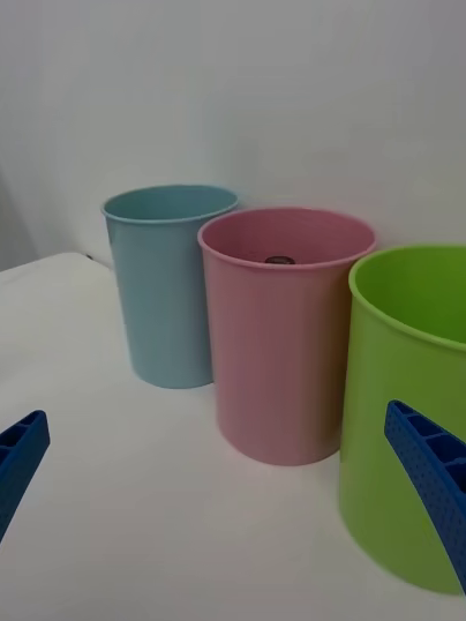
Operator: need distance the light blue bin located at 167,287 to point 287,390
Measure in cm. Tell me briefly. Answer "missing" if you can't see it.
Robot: Straight-line distance, the light blue bin located at 167,287 to point 287,390: 17.6 cm.
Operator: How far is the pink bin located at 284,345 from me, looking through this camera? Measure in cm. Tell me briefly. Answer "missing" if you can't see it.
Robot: The camera sees the pink bin located at 284,345 at a depth of 39.2 cm.
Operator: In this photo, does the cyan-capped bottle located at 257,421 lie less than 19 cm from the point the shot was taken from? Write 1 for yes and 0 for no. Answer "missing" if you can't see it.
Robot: missing
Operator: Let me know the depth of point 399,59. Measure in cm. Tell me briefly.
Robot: In this image, the depth of point 399,59 is roughly 38.4 cm.
